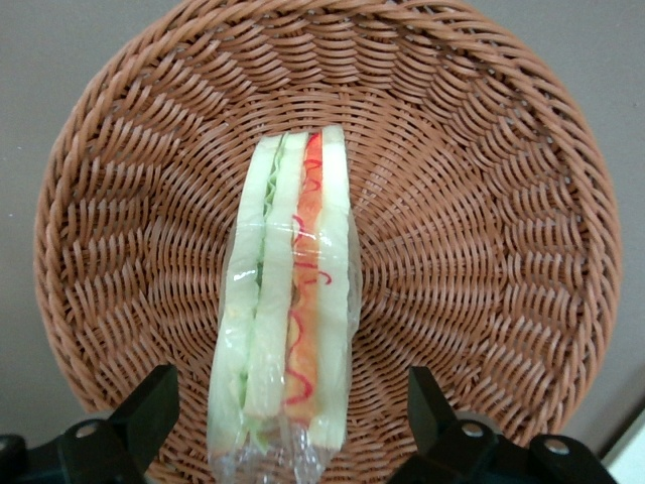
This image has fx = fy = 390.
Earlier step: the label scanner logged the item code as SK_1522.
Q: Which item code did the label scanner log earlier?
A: The label scanner logged the item code SK_1522.
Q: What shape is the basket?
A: The basket is round.
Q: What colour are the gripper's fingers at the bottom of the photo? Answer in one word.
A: Black
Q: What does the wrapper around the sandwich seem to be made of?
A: It seems to be made of clear plastic.
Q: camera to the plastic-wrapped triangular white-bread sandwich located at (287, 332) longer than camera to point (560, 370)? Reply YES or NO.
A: NO
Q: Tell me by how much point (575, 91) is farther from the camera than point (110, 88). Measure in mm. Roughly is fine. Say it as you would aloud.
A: forty-seven millimetres
